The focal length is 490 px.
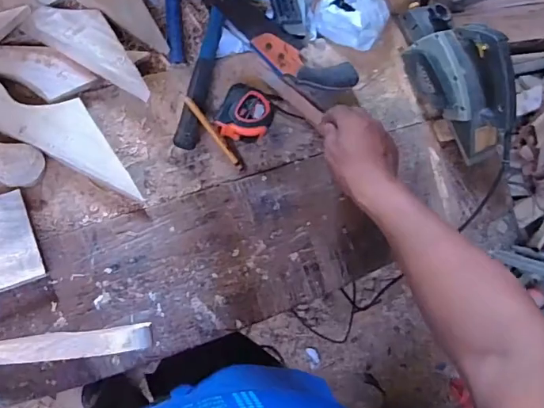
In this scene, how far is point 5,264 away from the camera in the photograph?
0.486 meters

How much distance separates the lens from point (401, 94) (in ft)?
2.496

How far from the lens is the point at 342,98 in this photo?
71.3 centimetres

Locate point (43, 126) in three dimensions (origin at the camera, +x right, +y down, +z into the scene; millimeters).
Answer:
(-268, -93, 526)

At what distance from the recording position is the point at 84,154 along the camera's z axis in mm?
544

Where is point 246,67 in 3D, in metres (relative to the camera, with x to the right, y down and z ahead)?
(-0.032, -0.186, 0.651)

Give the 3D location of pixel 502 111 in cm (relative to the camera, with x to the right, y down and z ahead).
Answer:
(35.5, -13.5, 67.1)

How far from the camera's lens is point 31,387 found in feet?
1.643

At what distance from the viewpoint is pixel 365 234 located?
731 millimetres

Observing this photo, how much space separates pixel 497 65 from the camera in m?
0.650

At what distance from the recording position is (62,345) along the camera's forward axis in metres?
0.439

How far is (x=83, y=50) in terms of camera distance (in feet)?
1.804
